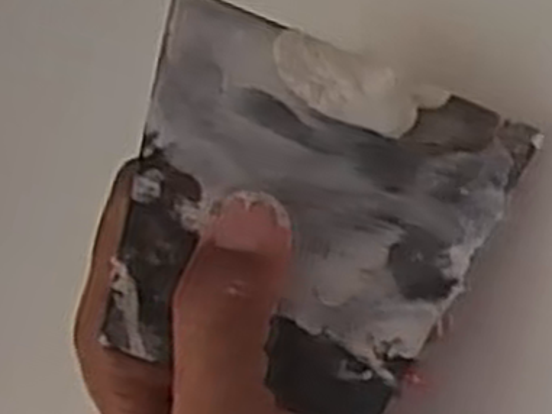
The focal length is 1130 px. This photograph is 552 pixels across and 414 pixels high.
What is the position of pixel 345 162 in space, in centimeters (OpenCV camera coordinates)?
(1.9, -1.2, 31.6)

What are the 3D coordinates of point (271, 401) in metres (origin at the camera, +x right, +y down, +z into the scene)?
(-0.001, 0.053, 0.308)

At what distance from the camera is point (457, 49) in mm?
341

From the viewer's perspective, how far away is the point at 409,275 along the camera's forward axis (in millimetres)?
317

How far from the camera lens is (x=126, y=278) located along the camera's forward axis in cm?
31.1

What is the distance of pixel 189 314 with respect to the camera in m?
0.295

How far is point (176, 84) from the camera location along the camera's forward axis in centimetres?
31.4

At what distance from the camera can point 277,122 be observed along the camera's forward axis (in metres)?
0.318

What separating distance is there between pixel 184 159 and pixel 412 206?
65mm

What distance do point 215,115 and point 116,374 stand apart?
0.076 m

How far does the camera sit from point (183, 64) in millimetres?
314

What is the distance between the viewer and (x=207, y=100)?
0.315 metres

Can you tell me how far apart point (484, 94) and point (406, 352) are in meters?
0.076

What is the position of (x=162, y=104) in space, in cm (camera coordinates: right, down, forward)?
(-3.1, -2.8, 31.4)

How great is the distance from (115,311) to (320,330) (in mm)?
56

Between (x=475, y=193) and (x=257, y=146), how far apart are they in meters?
0.063

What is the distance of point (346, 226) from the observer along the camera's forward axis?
317 millimetres
